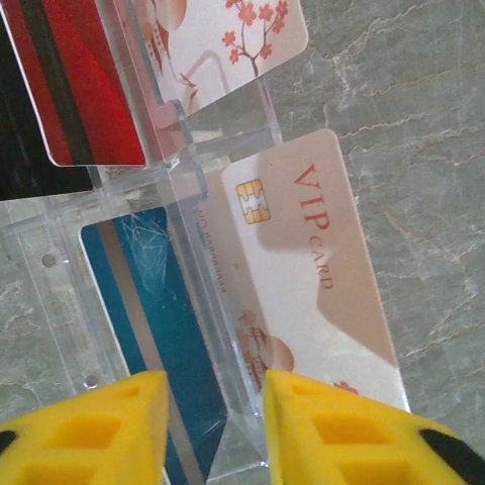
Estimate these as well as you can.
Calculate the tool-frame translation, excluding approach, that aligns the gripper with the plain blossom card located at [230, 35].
3 mm to the right / 75 mm up
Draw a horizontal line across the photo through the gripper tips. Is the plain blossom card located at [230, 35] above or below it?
above
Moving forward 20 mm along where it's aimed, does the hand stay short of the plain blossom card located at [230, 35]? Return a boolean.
true
